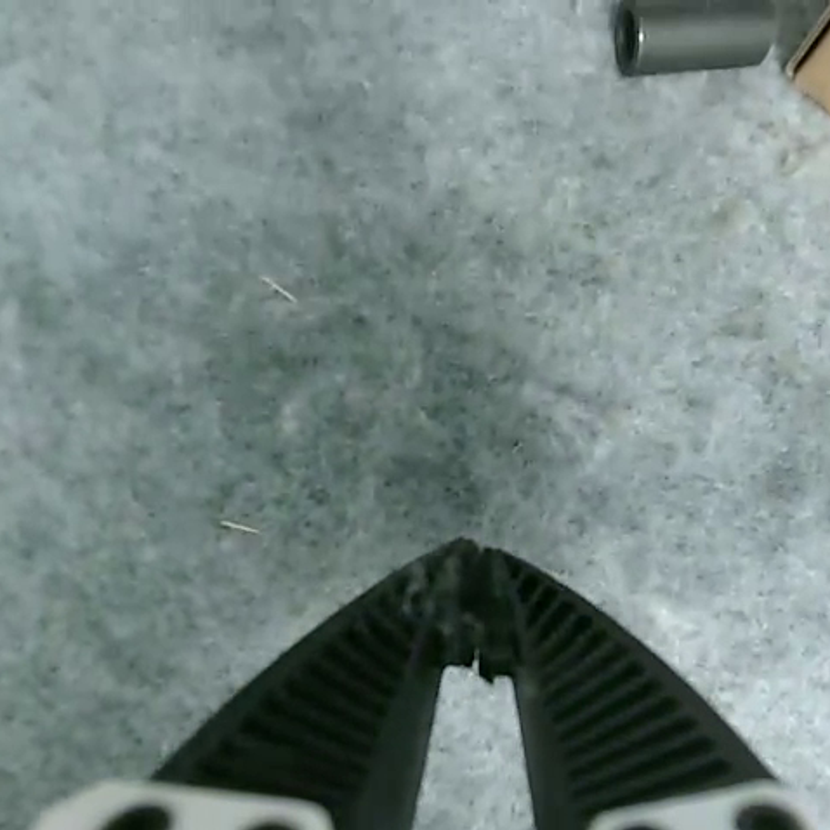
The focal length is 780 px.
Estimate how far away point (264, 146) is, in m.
0.17
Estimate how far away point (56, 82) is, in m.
0.17
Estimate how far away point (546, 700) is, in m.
0.10
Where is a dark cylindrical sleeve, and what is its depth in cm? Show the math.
Location: (695, 35)
Edge pixels: (613, 38), (775, 38)
Apparent size = 775 - 613 = 162 px
Actual size ≈ 3.8 cm
Depth = focal length * actual size / apparent size = 780 * 3.8 / 162 = 18.3 cm
